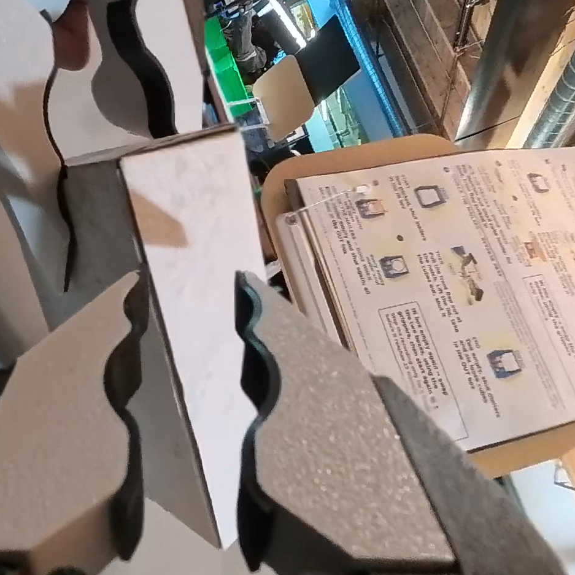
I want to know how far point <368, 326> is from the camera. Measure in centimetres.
46.6 centimetres.
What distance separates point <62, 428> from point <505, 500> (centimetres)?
6.7 centimetres.
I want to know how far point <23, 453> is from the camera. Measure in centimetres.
6.9 centimetres.
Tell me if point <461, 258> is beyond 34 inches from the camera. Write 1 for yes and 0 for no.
0
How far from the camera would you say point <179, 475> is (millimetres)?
182 millimetres.
